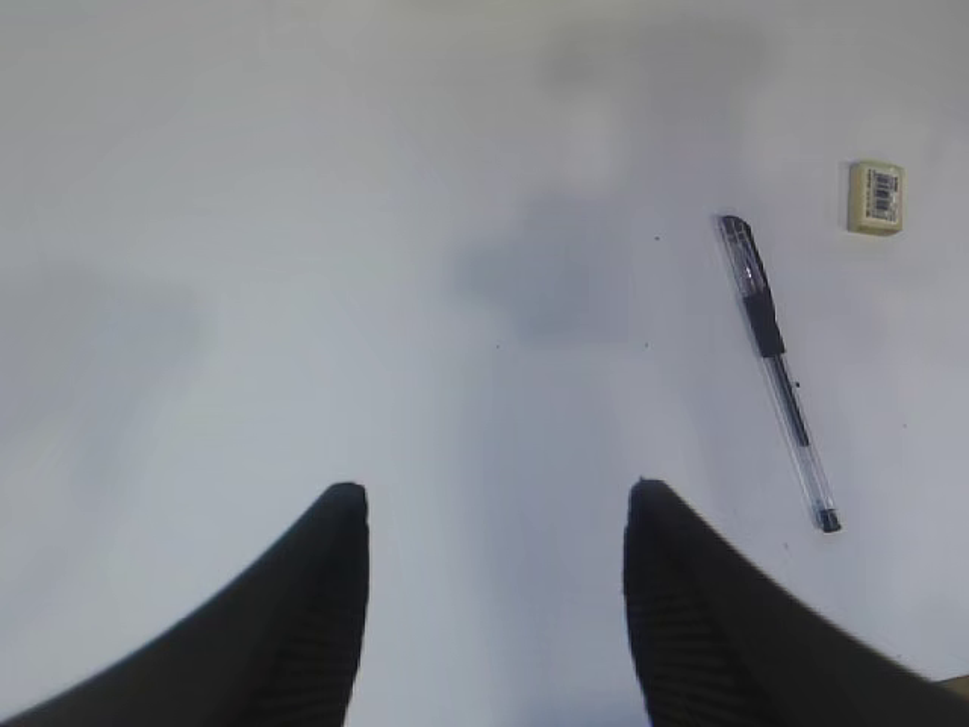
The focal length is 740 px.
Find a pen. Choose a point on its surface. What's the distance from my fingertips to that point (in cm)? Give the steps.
Where the fingertips would meet: at (498, 534), depth: about 12.0 cm
Pen: at (738, 235), depth: about 35.0 cm
Ahead = object depth - fingertip depth = 35.0 - 12.0 = 23.0 cm
Right of the fingertips: about 11.6 cm
Down from the fingertips: about -8.0 cm
Straight-line distance = sqrt(ahead^2 + right^2 + down^2) = sqrt(23.0^2 + 11.6^2 + (-8.0)^2) = 27.0 cm
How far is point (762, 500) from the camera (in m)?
0.342
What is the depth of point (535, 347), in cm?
33.4
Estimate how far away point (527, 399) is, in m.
0.331
